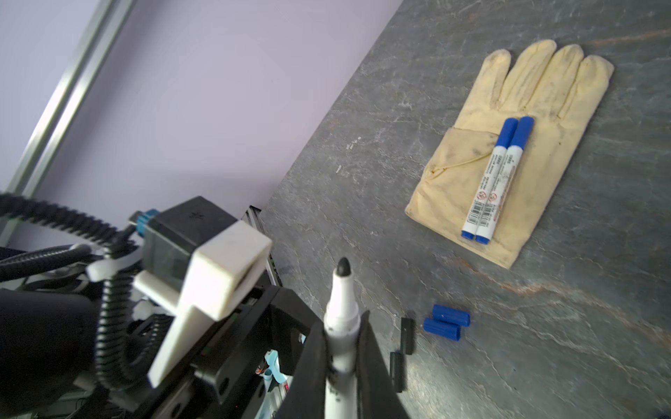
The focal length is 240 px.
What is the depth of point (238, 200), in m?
0.64
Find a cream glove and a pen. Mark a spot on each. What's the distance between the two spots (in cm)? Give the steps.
Cream glove: pixel (553, 88), depth ≈ 25.3 cm
Pen: pixel (513, 153), depth ≈ 25.0 cm
Gap across the image ≈ 8.1 cm
Depth gap = 25.3 - 25.0 = 0.3 cm
Straight-line distance = √(gap across the image² + depth gap²) = √(8.1² + 0.3²) = 8.1 cm
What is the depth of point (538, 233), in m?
0.23
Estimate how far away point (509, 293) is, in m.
0.23
